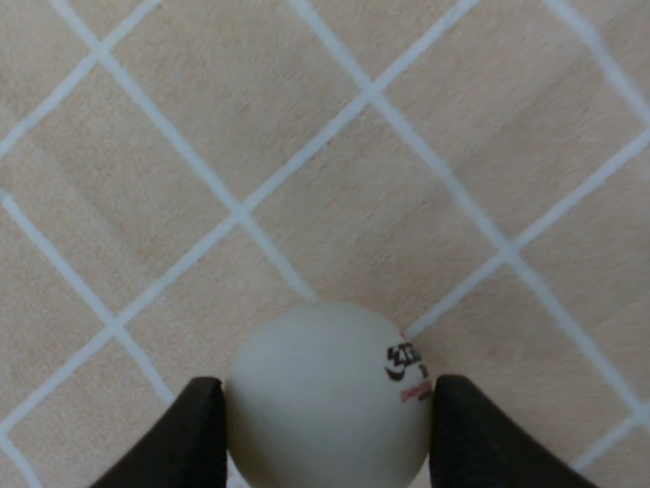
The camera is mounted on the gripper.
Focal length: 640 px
Question: Need the closer of the spot at pixel (559, 205) and the spot at pixel (523, 443) to the camera.
Answer: The spot at pixel (523, 443)

Question: Need the closer of the spot at pixel (387, 381) and the spot at pixel (592, 400) to the camera.
Answer: The spot at pixel (387, 381)

Question: Need the closer of the spot at pixel (315, 479) and the spot at pixel (262, 173) to the camera.
Answer: The spot at pixel (315, 479)

Question: Compute the depth of the spot at pixel (353, 266) in camera coordinates. Use cm.
Answer: ~14.5 centimeters

Question: how far between the spot at pixel (592, 400) and the spot at pixel (387, 381)
Use cm.
Answer: ~6.0 centimeters

